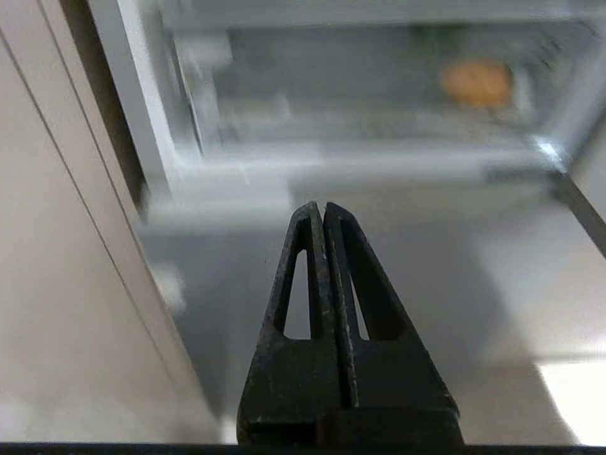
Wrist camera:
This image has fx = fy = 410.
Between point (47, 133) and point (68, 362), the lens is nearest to point (47, 133).
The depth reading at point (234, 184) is 544 mm.
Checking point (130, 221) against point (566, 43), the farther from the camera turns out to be point (130, 221).
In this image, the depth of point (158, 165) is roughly 541 mm.
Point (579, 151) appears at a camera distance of 467 mm.
